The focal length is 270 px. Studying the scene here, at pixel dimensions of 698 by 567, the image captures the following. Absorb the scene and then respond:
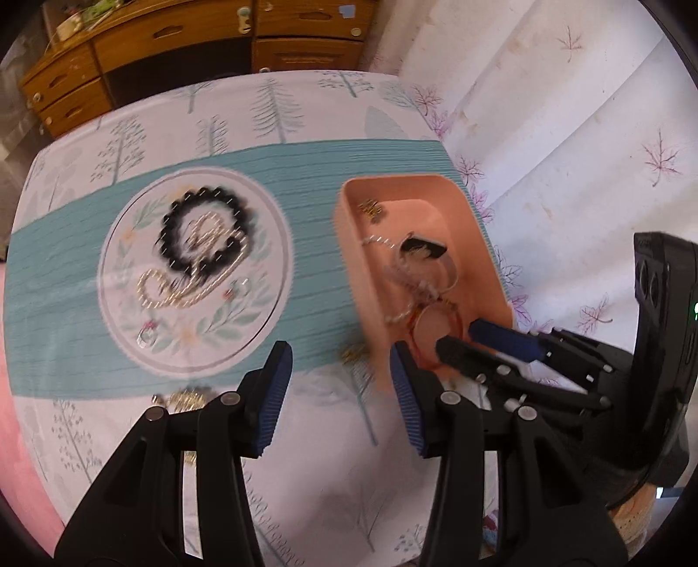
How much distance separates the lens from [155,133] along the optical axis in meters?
0.24

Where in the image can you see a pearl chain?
(175, 297)

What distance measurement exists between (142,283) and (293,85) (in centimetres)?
31.3

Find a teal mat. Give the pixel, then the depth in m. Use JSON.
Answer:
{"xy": [314, 262], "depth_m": 0.235}

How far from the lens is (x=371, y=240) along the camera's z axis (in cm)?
24.6

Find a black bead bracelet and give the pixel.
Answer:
(175,219)

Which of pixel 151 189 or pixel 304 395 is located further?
pixel 151 189

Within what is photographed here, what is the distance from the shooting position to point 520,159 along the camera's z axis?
1.109 feet

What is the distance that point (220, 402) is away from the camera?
0.07 m

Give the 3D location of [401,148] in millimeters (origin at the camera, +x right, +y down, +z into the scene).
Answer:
(73, -155, 301)

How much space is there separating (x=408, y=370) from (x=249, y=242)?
184 millimetres

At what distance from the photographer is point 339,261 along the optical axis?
9.45 inches

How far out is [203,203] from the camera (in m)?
0.23

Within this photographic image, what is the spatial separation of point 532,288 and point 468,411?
0.42m

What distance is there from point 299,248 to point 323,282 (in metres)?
0.04

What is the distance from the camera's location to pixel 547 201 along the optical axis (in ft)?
0.91

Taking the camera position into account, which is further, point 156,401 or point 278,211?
point 278,211

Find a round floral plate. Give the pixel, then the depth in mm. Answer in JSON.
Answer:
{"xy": [261, 305], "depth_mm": 214}

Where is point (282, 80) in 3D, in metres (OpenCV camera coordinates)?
(-0.085, -0.277, 0.302)

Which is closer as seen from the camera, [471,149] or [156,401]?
[156,401]

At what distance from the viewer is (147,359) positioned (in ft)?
0.58
